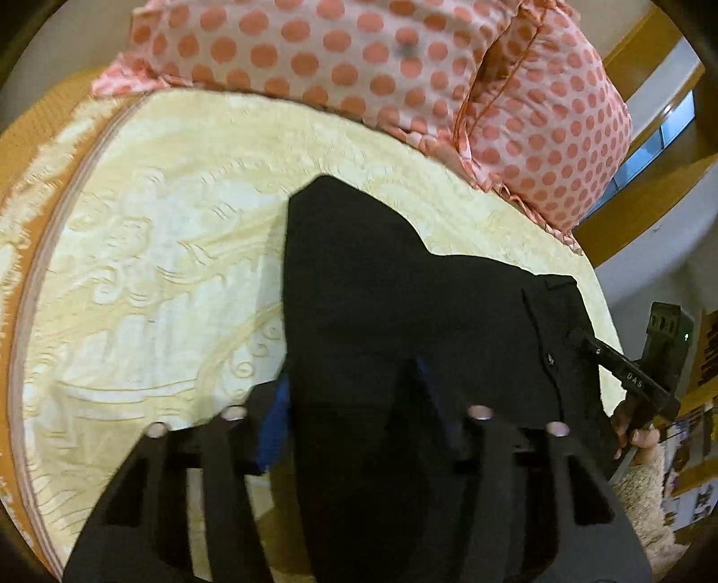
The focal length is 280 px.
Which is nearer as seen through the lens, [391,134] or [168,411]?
[168,411]

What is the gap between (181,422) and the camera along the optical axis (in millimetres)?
83

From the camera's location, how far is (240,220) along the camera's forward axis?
140mm

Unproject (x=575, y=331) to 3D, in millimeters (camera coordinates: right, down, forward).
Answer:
(216, 38, 208)

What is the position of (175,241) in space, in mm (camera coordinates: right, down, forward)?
(-93, -27, 117)

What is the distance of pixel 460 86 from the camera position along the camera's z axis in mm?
258

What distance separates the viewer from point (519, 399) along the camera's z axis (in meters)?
0.15

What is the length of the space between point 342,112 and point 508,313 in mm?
261

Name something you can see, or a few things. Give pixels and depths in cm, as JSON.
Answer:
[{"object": "yellow patterned bedspread", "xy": [157, 269], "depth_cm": 10.6}]

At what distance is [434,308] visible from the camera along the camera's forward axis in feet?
0.50

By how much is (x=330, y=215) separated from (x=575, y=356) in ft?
0.82

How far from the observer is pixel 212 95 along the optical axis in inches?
7.52

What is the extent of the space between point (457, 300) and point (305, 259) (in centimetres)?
9.6

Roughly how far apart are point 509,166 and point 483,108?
0.10 meters

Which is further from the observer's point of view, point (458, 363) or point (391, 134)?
point (391, 134)

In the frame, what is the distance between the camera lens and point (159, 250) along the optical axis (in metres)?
0.11

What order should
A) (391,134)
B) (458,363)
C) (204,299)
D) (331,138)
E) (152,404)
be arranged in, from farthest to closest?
1. (391,134)
2. (331,138)
3. (458,363)
4. (204,299)
5. (152,404)

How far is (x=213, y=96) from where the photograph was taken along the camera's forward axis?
190 millimetres
